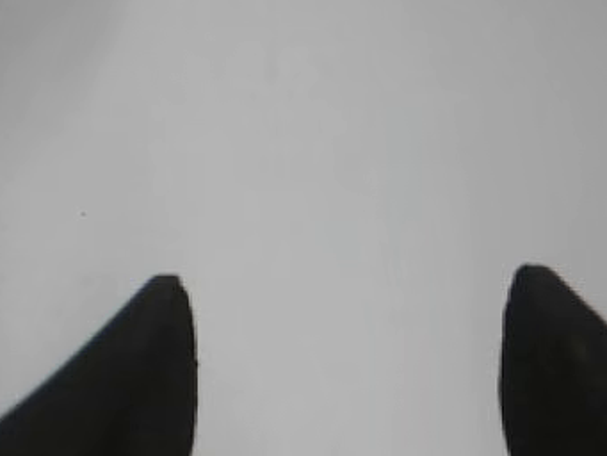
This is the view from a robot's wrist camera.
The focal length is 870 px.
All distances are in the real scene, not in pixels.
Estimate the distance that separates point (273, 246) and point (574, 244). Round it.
13 centimeters
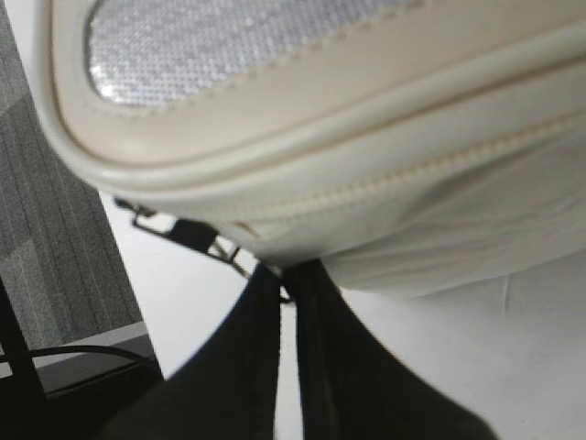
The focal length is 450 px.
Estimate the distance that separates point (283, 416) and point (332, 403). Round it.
14 centimeters
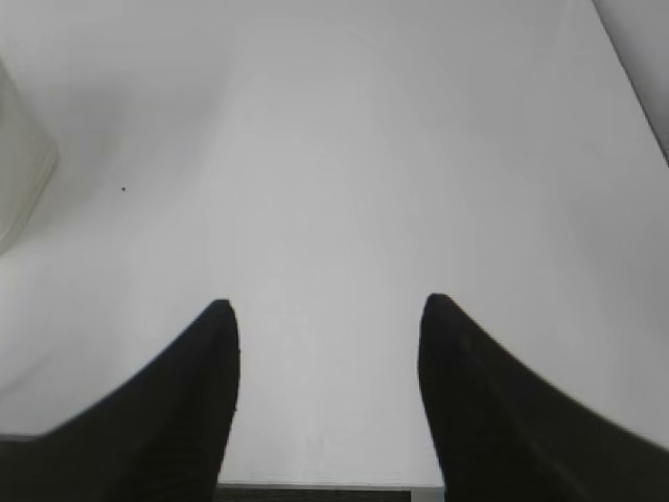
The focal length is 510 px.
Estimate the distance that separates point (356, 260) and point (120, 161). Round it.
22 centimeters
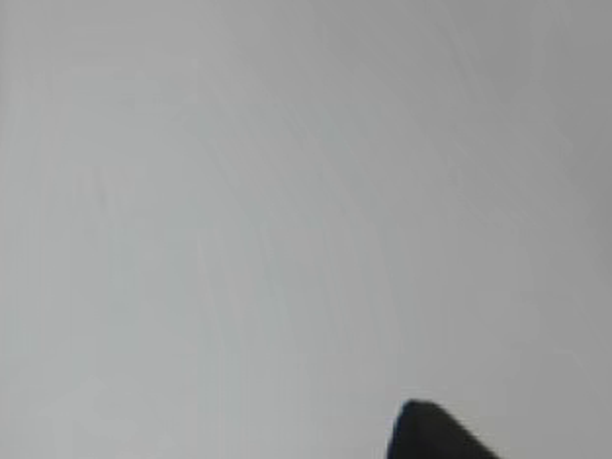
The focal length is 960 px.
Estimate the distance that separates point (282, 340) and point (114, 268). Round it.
8 centimeters
